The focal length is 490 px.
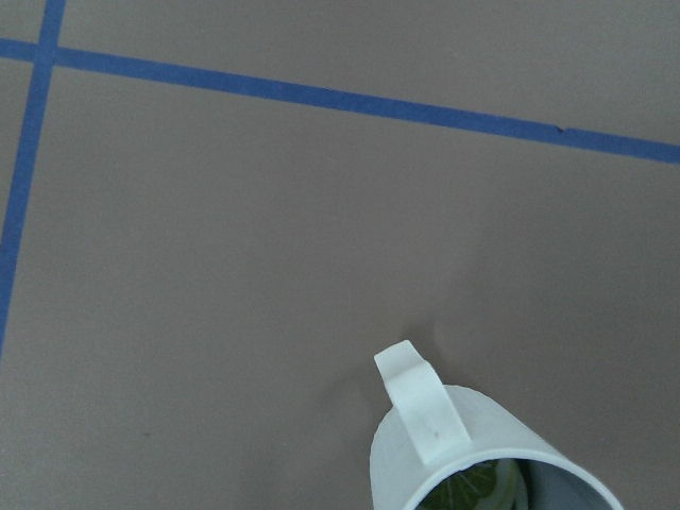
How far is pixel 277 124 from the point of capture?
0.824 ft

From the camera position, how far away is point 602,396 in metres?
0.249

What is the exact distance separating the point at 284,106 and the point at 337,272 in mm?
89

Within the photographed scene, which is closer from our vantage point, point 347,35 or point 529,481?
point 529,481

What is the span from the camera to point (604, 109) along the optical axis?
0.253 meters

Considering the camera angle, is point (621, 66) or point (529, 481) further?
point (621, 66)

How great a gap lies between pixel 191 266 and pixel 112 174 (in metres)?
0.061

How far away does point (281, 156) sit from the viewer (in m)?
0.251

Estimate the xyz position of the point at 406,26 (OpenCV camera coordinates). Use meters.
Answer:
(0.034, -0.119, 0.253)

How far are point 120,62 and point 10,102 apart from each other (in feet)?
0.196

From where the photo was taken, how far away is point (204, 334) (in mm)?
248

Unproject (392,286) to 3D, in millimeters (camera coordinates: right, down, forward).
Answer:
(26, 14, 250)

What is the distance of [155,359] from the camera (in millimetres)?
247

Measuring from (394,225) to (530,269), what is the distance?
7.2 centimetres

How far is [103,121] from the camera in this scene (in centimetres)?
25.0

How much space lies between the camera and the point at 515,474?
0.231m

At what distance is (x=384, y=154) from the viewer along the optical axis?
0.825 feet

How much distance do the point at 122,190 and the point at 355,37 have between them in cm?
14.1

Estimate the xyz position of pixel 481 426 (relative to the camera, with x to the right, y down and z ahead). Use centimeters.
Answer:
(5.4, 6.4, 18.8)

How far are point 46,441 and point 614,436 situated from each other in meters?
0.285
